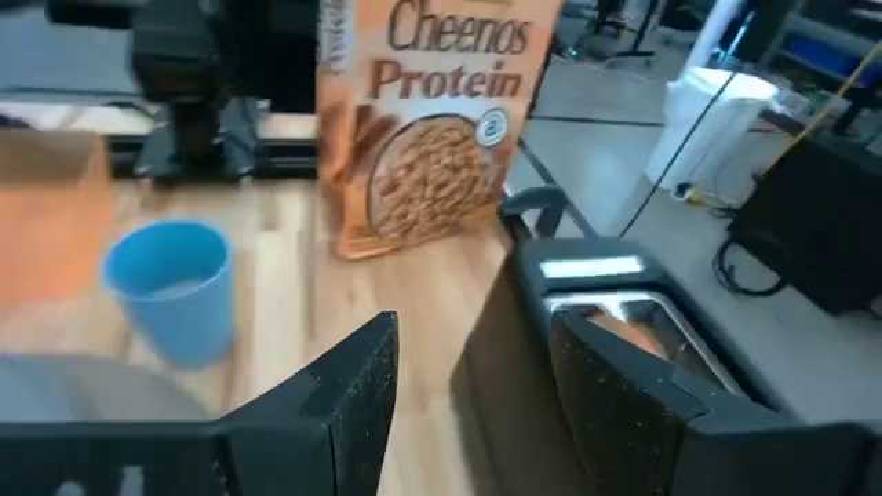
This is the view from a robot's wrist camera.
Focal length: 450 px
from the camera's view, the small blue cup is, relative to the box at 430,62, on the left.
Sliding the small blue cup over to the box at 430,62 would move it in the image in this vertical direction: up.
